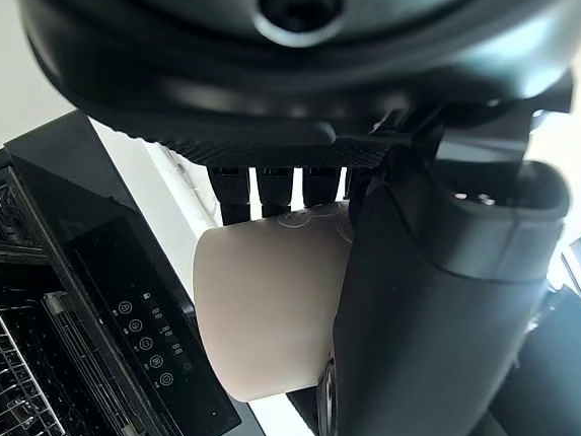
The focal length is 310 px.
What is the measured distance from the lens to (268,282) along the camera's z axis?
9.4 cm

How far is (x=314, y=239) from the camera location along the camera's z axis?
0.100 m

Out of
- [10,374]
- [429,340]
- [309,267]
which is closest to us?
[429,340]

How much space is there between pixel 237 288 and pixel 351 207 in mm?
48

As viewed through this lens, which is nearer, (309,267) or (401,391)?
(401,391)

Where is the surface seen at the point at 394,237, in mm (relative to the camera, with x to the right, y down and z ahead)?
(21, 4, 61)

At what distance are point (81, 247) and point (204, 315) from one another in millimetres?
340

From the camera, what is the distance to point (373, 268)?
0.217 ft

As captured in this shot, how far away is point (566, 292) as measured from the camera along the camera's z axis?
8.4 centimetres

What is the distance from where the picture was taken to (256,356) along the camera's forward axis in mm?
92

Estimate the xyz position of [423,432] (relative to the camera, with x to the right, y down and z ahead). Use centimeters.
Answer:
(3.1, 5.1, 6.9)

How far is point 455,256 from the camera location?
52mm

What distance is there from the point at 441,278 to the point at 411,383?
27 millimetres

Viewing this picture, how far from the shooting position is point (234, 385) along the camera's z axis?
0.099 m

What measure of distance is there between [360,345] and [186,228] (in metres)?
0.315

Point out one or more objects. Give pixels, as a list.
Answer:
- cup (267, 313)

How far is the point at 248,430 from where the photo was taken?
0.343 meters

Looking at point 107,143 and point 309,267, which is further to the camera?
point 107,143
